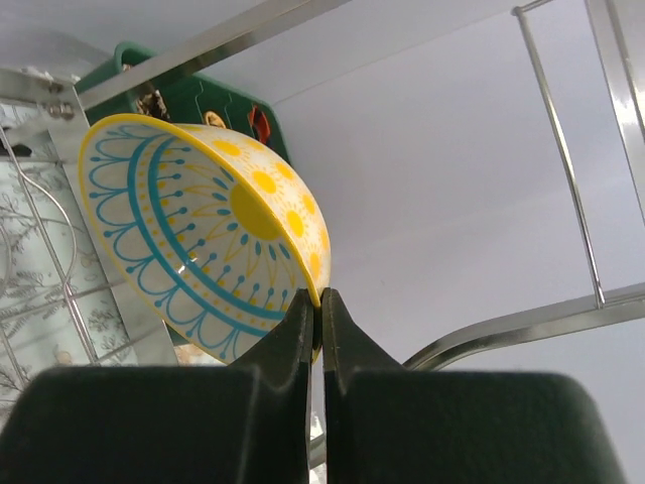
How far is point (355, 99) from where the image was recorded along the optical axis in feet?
1.837

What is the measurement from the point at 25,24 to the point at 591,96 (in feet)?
1.918

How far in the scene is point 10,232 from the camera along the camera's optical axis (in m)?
0.251

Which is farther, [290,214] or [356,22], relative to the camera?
[356,22]

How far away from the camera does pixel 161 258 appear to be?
7.54 inches

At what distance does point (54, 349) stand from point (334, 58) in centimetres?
44.2

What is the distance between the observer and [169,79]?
23.2 centimetres

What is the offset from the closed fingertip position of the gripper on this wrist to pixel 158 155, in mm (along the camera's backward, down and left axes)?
(-12, -56, 66)

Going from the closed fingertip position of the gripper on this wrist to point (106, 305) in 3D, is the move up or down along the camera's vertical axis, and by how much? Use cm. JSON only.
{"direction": "down", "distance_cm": 2.6}

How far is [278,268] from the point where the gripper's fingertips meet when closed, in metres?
0.047

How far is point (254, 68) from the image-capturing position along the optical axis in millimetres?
480

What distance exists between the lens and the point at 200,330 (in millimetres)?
188

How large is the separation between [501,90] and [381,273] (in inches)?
11.57

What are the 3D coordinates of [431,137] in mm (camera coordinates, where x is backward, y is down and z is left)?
(-542, -149, -149)

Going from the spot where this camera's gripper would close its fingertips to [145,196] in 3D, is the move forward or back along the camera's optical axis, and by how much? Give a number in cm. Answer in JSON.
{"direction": "forward", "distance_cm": 2.8}

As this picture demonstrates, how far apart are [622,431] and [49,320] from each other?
2.268 feet

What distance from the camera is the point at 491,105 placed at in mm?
517

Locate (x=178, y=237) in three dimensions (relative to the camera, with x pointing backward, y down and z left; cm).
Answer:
(-19.3, -0.4, 7.0)

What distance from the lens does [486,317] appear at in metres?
0.560

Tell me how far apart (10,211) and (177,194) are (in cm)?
15.5

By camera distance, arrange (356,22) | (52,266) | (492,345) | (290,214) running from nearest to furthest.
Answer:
(290,214)
(492,345)
(52,266)
(356,22)

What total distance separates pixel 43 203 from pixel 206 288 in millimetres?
170

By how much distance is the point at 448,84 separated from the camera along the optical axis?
1.726 feet

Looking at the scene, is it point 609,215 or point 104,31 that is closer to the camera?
point 104,31

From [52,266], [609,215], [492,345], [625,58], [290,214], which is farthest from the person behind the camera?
[609,215]

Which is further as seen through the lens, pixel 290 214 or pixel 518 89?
pixel 518 89

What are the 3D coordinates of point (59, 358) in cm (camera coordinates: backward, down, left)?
(-25.8, 7.4, 17.4)
